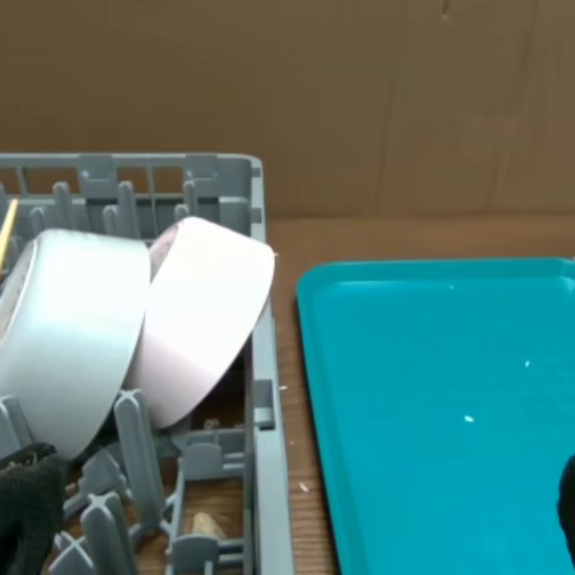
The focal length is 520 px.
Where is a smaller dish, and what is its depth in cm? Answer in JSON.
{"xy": [63, 336], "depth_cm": 21.9}
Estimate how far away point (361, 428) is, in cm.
32.6
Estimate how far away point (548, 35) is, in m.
0.548
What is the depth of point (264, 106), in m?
0.552
